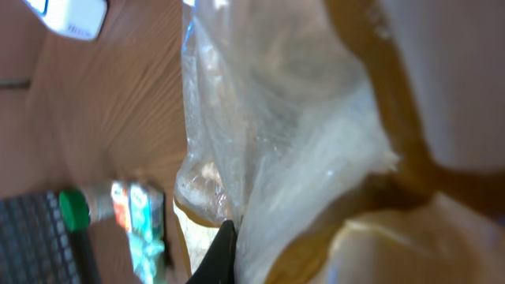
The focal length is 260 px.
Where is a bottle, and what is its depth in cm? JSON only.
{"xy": [87, 207], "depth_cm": 41.3}
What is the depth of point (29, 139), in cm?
93.4
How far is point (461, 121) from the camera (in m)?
0.129
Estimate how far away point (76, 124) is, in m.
0.564
